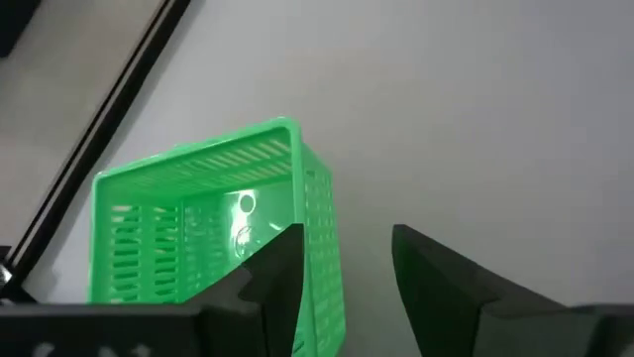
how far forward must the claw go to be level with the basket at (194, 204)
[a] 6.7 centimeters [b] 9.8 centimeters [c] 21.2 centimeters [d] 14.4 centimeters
d
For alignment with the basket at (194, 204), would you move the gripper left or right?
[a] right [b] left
b
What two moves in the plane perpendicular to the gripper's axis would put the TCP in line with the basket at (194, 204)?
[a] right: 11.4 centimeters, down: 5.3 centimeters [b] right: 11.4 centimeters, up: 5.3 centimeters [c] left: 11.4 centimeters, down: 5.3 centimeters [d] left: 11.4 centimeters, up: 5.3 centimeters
c
